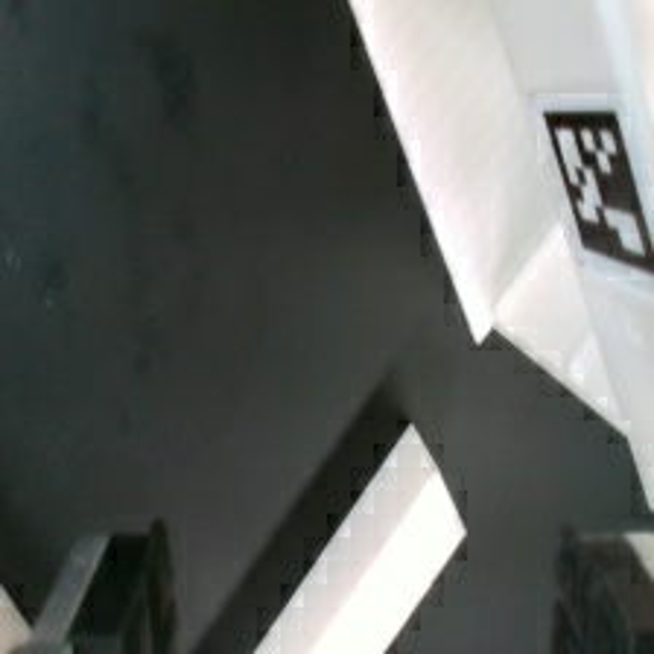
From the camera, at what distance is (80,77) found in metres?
0.168

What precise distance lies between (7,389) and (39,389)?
0.45 inches

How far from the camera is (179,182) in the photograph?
0.584ft

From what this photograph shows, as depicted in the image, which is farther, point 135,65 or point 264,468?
point 264,468

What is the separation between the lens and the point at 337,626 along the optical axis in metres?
0.182

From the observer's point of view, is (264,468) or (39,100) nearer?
(39,100)

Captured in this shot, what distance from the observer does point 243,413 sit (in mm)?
194

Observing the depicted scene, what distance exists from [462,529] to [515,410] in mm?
51

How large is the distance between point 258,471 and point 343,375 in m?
0.043

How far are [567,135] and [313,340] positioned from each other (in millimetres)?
120

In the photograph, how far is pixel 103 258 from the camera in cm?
17.7

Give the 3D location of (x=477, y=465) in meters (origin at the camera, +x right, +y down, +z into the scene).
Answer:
(0.068, 0.038, 0.216)

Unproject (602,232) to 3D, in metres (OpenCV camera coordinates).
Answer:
(0.054, -0.010, 0.093)

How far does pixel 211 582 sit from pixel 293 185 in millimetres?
102

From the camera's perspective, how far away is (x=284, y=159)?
0.603ft

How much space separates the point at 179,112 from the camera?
0.175 m

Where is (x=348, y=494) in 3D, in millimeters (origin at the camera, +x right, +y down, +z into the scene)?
(8, 44, 207)

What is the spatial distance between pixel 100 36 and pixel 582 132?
0.517 ft

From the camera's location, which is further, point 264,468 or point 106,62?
point 264,468

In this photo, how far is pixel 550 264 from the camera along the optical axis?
0.655 ft

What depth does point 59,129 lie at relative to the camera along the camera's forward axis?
0.169 metres
